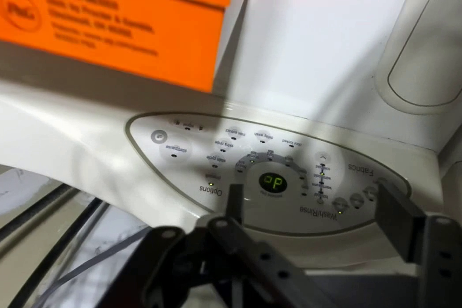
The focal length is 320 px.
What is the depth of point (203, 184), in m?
0.368
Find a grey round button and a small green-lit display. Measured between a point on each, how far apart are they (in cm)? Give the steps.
Grey round button: at (158, 136), depth ≈ 38.1 cm
Small green-lit display: at (273, 182), depth ≈ 38.3 cm
Offset in the image plane ≈ 14.6 cm
Depth offset = 38.3 - 38.1 = 0.2 cm
Distance = sqrt(offset in the image plane^2 + depth offset^2) = sqrt(14.6^2 + 0.2^2) = 14.6 cm
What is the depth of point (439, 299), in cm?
7.5
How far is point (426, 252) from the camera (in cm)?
9.6
